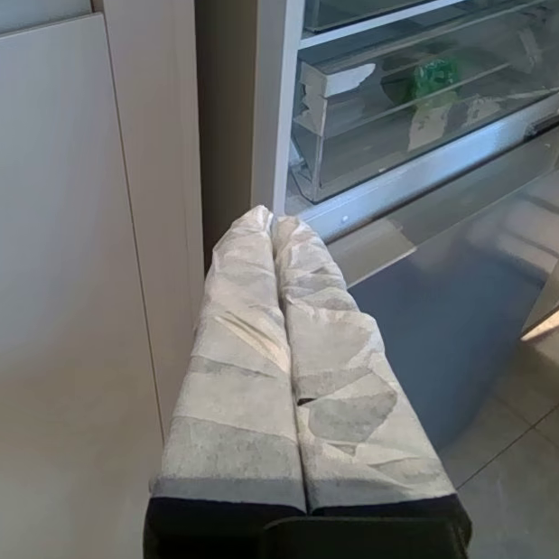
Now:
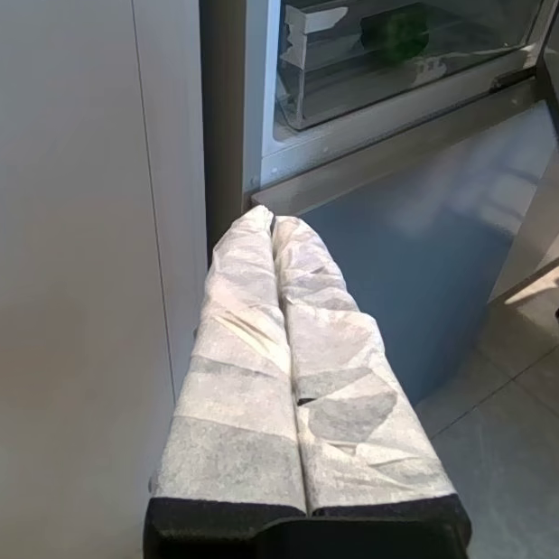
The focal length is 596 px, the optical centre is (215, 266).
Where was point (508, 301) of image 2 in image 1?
[525, 337]
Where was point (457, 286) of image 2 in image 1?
[480, 343]
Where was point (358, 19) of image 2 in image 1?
[383, 76]
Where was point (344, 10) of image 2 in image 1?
[370, 67]
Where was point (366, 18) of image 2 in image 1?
[391, 74]
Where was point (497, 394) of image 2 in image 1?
[516, 444]
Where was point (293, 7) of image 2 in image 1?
[311, 65]
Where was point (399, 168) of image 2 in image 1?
[428, 238]
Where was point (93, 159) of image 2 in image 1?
[70, 253]
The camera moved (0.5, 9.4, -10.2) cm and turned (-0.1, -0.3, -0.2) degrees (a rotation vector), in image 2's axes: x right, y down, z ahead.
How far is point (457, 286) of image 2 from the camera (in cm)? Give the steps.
In image 1: (480, 343)
Lens distortion: small
With the camera's turn undone = (480, 343) rotated by (0.1, 0.3, 0.2) degrees = (483, 343)
Parallax in y = 343 - 286 = 57 px
Pixels from centre = 343 - 266 = 77 px
Depth = (focal length * move down - pixels from centre * move ahead) / parallax = (596 * 9.4 - 77 * (-10.2)) / 57 = (5602.4 - (-785.4)) / 57 = 6387.8 / 57 = 112.1 cm
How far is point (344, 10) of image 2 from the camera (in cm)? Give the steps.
In image 1: (370, 67)
Lens distortion: small
With the camera's turn undone = (370, 67) rotated by (0.1, 0.3, 0.2) degrees = (374, 66)
Parallax in y = 66 - 10 = 56 px
Pixels from centre = 66 - 266 = -200 px
Depth = (focal length * move down - pixels from centre * move ahead) / parallax = (596 * 9.4 - (-200) * (-10.2)) / 56 = (5602.4 - 2040) / 56 = 3562.4 / 56 = 63.6 cm
